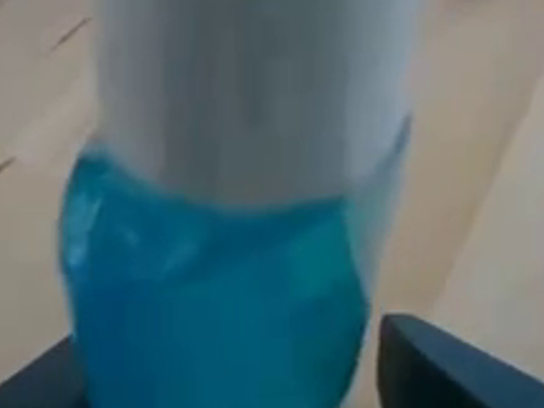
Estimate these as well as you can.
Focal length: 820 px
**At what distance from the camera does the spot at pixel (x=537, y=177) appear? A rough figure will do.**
about 16 cm

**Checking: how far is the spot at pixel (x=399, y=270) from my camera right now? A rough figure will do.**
about 14 cm

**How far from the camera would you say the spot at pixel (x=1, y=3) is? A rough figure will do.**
about 20 cm

